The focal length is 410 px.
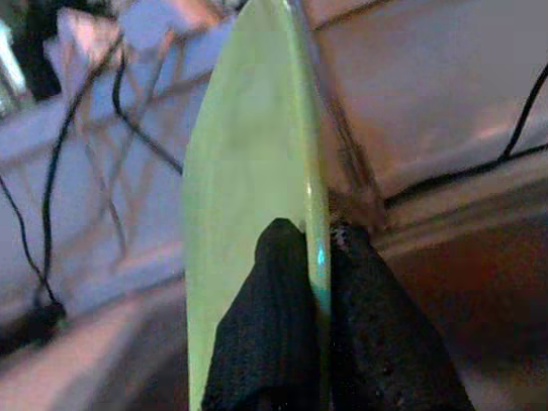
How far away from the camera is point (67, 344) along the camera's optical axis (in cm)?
43.9

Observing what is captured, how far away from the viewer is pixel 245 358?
6.1cm

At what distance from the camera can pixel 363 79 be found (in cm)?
39.4

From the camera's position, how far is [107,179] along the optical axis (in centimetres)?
43.7

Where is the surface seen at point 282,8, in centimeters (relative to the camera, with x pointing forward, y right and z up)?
(10.3, 0.2, 5.0)

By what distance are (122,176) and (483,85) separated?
0.379m

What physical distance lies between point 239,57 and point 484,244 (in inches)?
11.14

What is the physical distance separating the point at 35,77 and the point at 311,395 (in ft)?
1.688

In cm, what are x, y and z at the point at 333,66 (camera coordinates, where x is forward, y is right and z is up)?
(39.0, 5.7, 13.4)

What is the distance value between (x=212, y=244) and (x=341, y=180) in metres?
0.207

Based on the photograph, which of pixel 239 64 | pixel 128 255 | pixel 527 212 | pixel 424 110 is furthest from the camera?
pixel 128 255

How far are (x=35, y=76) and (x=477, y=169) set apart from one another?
1.615ft

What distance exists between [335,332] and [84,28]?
1.424 feet

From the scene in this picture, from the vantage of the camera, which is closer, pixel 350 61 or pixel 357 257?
pixel 357 257

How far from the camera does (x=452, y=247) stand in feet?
1.151

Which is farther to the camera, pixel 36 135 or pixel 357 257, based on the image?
pixel 36 135

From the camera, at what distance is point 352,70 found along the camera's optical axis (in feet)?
1.283

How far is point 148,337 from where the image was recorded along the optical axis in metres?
0.389

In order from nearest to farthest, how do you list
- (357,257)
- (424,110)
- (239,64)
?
(357,257)
(239,64)
(424,110)

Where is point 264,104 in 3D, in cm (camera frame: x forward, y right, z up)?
(14.7, -0.3, 3.6)

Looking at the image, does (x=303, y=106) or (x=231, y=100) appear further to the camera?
(x=231, y=100)

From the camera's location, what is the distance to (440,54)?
38.2 cm

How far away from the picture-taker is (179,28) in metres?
0.362
